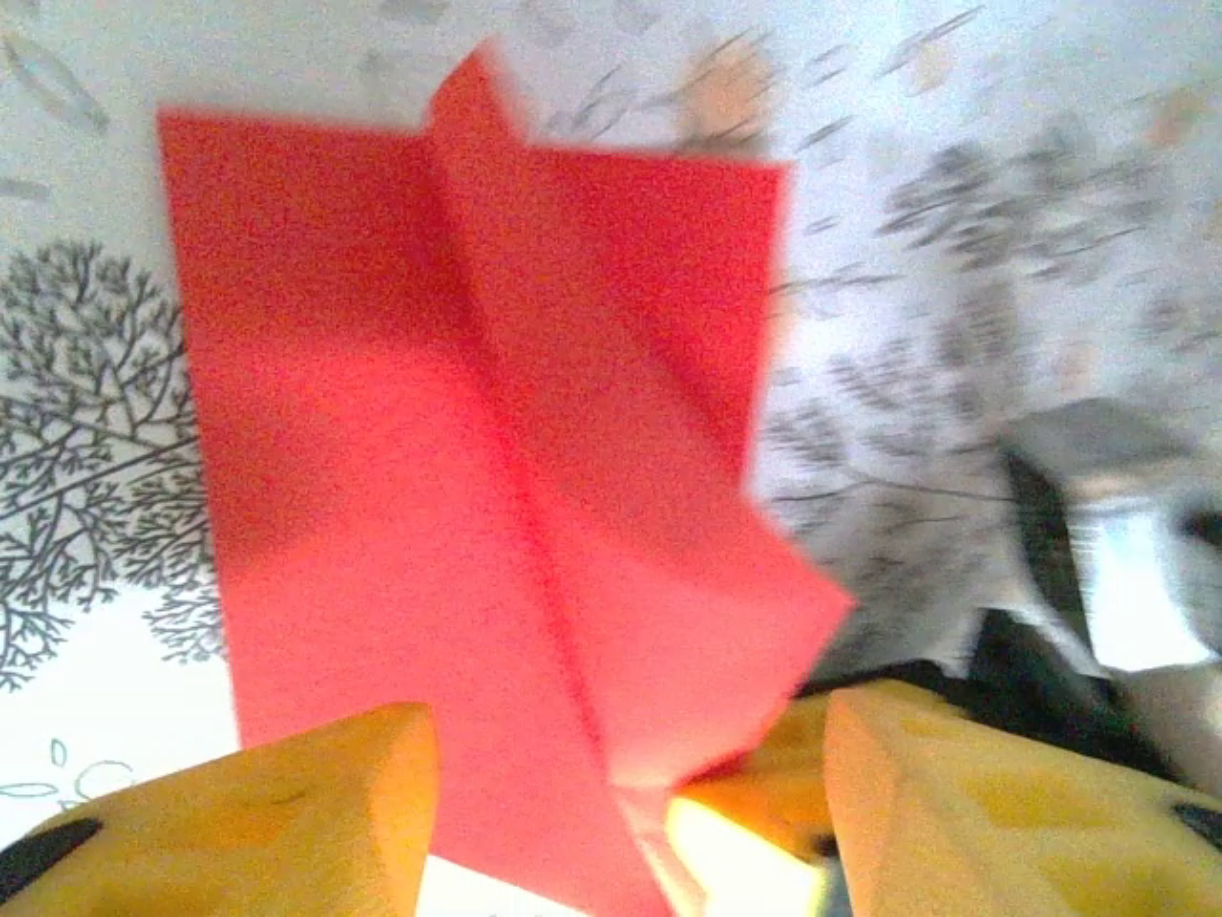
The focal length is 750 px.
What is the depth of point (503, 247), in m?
0.111
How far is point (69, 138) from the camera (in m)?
0.085
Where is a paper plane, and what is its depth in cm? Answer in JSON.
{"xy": [476, 440], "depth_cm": 12.1}
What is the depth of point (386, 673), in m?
0.128
